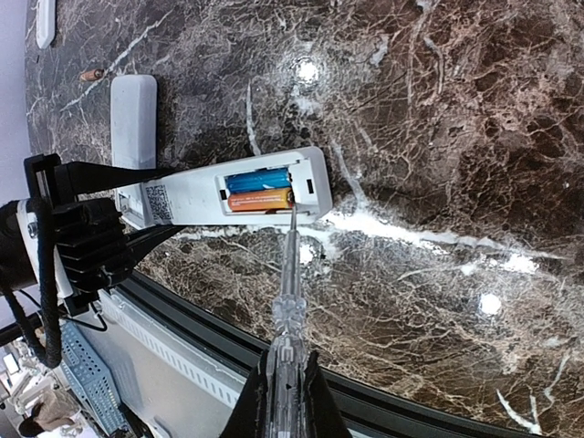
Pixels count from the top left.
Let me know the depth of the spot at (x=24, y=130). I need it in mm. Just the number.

482

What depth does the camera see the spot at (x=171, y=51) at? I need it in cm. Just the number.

19.2

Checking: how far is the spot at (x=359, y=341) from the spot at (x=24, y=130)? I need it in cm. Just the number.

71.5

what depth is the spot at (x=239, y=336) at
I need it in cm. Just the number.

24.1

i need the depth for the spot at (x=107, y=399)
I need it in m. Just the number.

0.576

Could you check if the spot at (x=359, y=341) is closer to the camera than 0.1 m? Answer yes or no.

no

